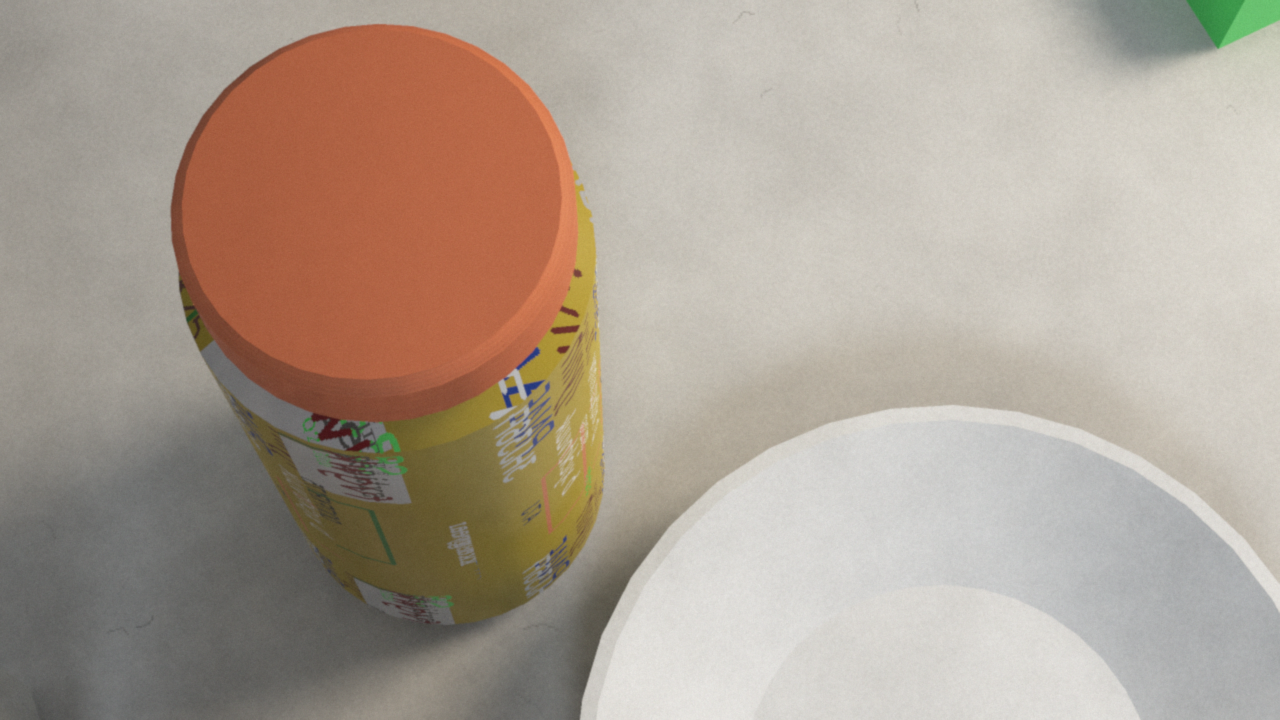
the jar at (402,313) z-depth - 30.0 cm
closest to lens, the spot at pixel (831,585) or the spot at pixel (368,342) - the spot at pixel (368,342)
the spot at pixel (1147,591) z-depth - 42.2 cm
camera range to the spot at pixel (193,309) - 32.0 cm
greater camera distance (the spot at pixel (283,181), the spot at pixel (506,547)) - the spot at pixel (506,547)
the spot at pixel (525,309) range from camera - 30.1 cm
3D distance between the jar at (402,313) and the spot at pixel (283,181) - 2.6 cm
